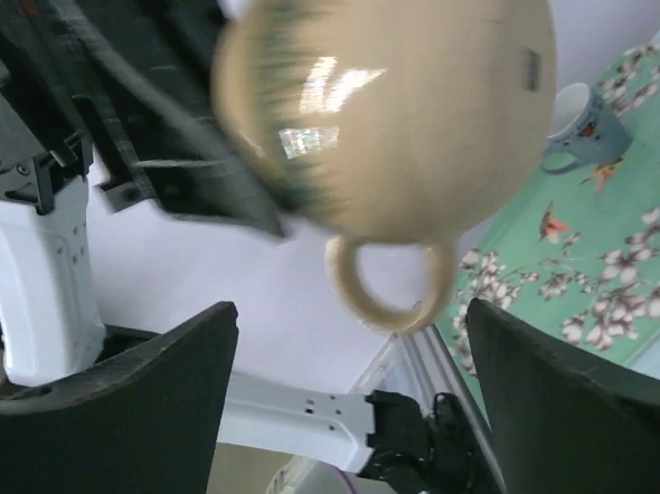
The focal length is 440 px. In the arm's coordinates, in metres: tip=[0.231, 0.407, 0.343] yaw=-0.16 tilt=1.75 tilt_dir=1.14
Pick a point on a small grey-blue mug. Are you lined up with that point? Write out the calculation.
Small grey-blue mug: pixel (576, 123)
Going straight down, the gripper lands: right of the image
Offset right in the image ≈ 0.102 m, after correcting for the viewing angle (in raw pixels, the point is left of the landing spot)
Offset up in the image ≈ 0.357 m
Image right, in the arm's axes = (cos(yaw), sin(yaw)) = (cos(-0.16), sin(-0.16)) = (0.987, -0.159)
Image up, in the arm's axes = (-sin(yaw), cos(yaw)) = (0.159, 0.987)
Move = offset right · image right + offset up · image up = 0.102 · (0.987, -0.159) + 0.357 · (0.159, 0.987) = (0.157, 0.336) m
Target = tip + move = (0.231, 0.407) + (0.157, 0.336) = (0.388, 0.743) m
Distance to move = √(0.157² + 0.336²) = 0.371 m
Lined up (within 0.02 m)? 0.371 ≥ 0.02, so no
